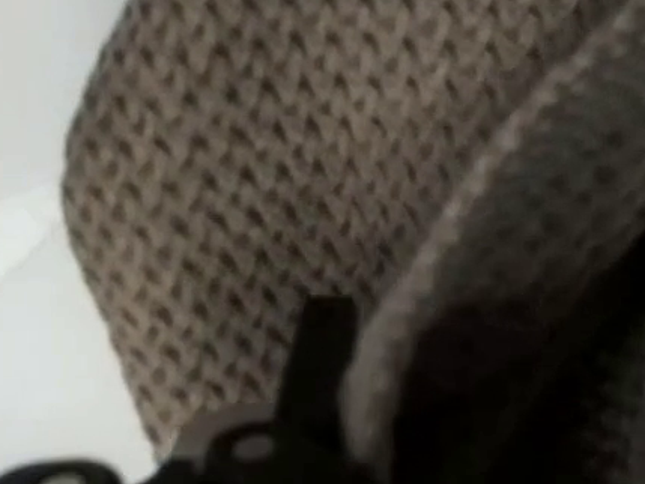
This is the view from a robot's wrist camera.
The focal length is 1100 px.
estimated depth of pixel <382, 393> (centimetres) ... 13
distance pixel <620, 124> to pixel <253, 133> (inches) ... 2
